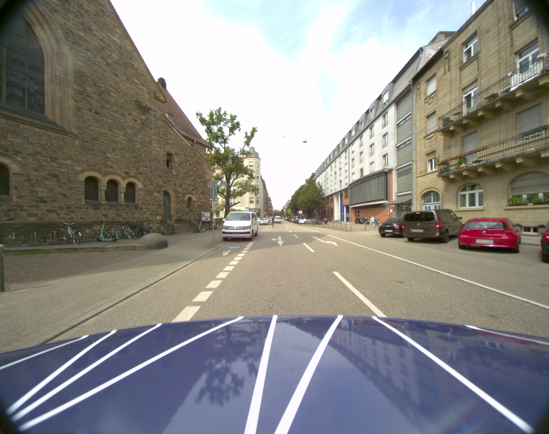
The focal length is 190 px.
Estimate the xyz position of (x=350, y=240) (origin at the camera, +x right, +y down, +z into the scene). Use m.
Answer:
(5.24, 1.51, 13.50)

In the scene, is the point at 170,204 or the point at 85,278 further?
the point at 170,204

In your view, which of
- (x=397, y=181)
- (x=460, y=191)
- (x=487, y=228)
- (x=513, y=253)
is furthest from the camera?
(x=397, y=181)

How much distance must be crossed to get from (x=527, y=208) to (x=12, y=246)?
25871mm

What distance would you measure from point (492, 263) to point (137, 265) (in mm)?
12629

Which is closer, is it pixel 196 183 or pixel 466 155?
pixel 466 155

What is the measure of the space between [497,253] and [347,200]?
32344mm

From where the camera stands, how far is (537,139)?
409 inches

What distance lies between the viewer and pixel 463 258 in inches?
304

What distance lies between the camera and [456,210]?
600 inches

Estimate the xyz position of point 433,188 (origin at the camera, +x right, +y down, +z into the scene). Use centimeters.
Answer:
(1467, -280, 1794)

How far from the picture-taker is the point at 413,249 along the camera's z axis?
1006 centimetres

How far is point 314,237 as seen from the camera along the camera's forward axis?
51.4 ft

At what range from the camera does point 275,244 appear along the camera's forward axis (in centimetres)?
1155

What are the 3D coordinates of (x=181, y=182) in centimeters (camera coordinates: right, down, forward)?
(-869, -334, 1789)

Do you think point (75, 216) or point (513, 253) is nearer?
point (513, 253)

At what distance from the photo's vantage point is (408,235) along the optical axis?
11399 mm

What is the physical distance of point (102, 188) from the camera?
11.7 meters

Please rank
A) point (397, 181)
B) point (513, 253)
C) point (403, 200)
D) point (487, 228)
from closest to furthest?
point (513, 253), point (487, 228), point (403, 200), point (397, 181)

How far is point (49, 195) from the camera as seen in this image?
970cm

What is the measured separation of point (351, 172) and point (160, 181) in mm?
33624

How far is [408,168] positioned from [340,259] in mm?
20509

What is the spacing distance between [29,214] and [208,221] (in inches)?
485
